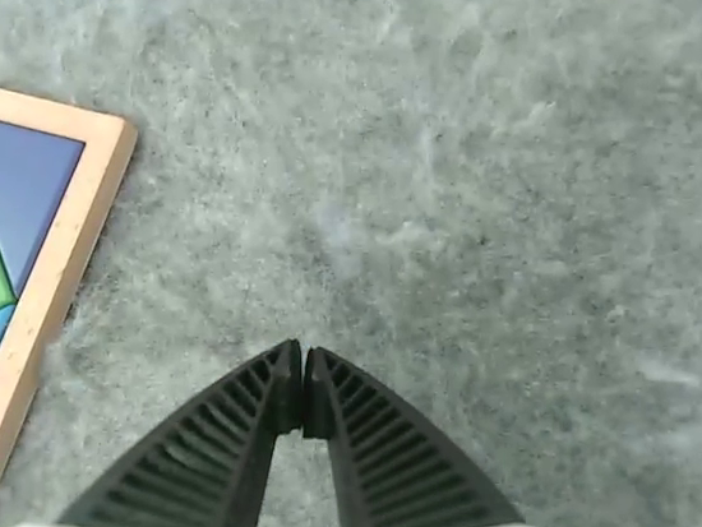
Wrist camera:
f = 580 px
Query: depth check: pixel column 202, row 461 vs pixel column 301, row 103, which is farther
Result: Pixel column 301, row 103.
Query: Tell me the distance between the camera and pixel column 451, row 329.
Result: 154 mm.
Query: Say how far pixel column 377, row 525 is from pixel column 195, row 453.
Result: 31 mm.
Query: Any idea how far pixel column 202, row 461 is from pixel column 554, row 485?
Result: 91 mm.
Query: How far into the scene is pixel column 554, row 485, counting from the camera?
Result: 142 mm.
Query: Estimate depth: pixel column 190, row 286.
Result: 166 mm.
